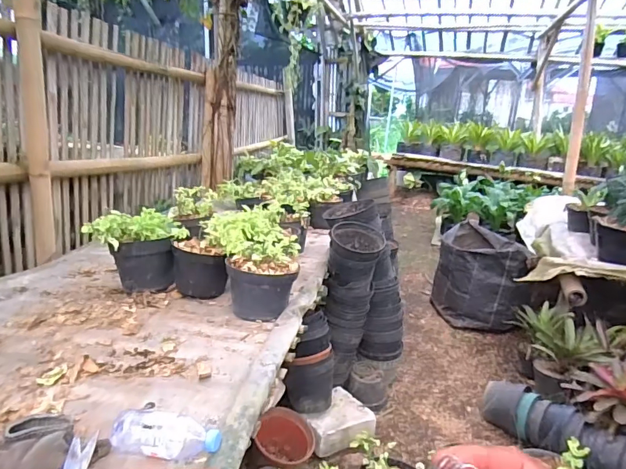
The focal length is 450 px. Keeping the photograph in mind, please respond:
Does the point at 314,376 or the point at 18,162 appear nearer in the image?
the point at 314,376

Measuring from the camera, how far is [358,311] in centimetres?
141.9

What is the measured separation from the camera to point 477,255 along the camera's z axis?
78.76 inches

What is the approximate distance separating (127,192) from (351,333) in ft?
4.981

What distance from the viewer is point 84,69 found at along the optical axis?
6.330 ft

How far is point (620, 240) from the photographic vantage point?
176.5 centimetres

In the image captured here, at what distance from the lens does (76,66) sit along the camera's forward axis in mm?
1883

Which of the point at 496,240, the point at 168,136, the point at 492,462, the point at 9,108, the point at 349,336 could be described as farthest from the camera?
the point at 168,136

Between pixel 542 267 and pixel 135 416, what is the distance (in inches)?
67.91

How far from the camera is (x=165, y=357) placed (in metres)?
0.872

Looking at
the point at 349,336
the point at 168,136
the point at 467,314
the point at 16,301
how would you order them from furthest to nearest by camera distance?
the point at 168,136 > the point at 467,314 > the point at 349,336 > the point at 16,301

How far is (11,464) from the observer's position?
21.96 inches

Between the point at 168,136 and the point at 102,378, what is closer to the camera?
the point at 102,378

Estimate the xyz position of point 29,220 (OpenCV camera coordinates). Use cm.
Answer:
(-109.3, -5.5, 172.7)

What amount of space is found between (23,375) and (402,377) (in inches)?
49.20

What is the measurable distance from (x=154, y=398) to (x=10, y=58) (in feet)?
4.771

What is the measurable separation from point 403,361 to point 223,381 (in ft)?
3.791

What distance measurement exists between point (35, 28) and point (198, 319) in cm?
126.5

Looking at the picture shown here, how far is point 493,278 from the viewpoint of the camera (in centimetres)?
200.2

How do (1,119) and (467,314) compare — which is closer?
(1,119)

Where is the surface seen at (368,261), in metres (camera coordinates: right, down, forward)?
(0.165, 0.080, 1.330)

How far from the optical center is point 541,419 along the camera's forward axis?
130.0cm

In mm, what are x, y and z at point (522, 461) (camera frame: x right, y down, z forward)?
(113, 122, 240)
